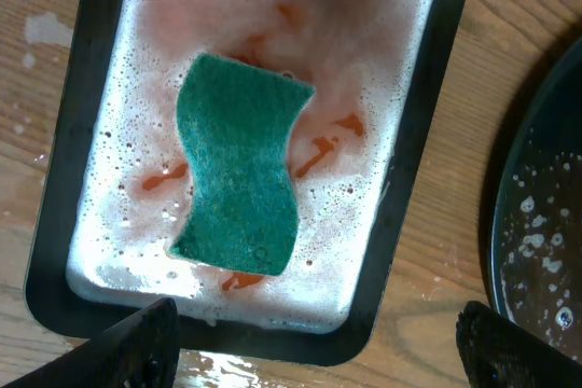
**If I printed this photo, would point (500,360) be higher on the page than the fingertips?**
no

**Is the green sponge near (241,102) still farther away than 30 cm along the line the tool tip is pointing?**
no

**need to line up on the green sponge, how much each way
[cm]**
4.2 cm to the left, 3.3 cm up

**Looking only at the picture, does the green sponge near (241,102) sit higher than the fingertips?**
yes

